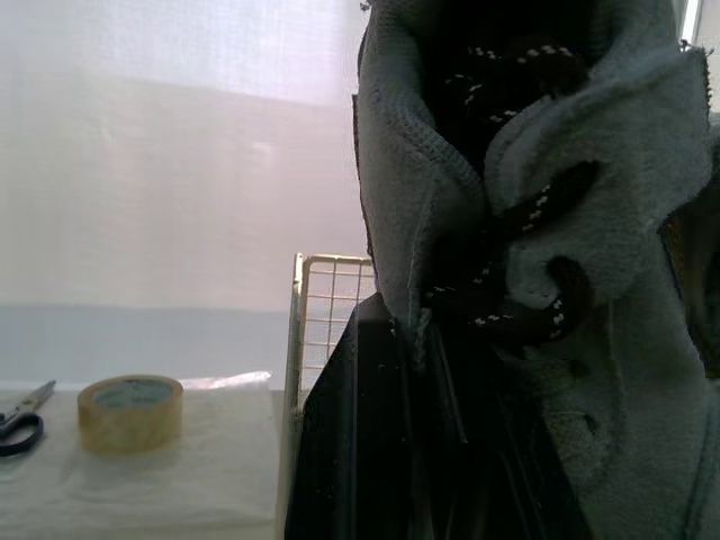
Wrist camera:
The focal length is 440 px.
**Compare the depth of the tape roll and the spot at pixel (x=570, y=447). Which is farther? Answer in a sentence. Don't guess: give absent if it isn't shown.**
Measured from the camera, the farther of the tape roll and the spot at pixel (x=570, y=447) is the tape roll.

